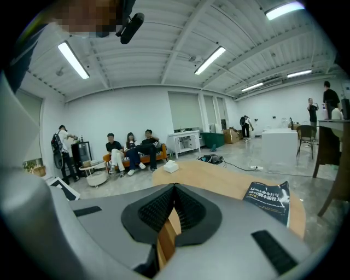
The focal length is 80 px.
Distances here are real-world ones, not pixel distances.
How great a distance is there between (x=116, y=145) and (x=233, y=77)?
5014 mm

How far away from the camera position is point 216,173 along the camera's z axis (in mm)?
537

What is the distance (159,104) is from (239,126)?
527.8cm

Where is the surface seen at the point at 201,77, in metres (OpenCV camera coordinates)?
(1.044, -2.522, 2.696)

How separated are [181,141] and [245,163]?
82.49 inches

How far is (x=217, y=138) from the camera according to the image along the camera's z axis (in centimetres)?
292.8

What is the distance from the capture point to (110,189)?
1.098 metres

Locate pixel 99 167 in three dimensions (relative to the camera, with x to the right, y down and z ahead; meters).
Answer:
(-2.443, 0.841, 2.061)

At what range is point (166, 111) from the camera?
2.908 meters

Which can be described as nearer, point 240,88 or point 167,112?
point 167,112

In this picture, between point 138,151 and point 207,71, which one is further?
point 207,71

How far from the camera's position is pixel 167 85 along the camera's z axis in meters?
2.661

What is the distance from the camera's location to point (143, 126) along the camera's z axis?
2.645 meters

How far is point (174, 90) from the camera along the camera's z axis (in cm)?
296.9

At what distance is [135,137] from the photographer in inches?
101.21

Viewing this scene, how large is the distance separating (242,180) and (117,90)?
11.904ft

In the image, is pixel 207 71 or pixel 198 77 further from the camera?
pixel 198 77
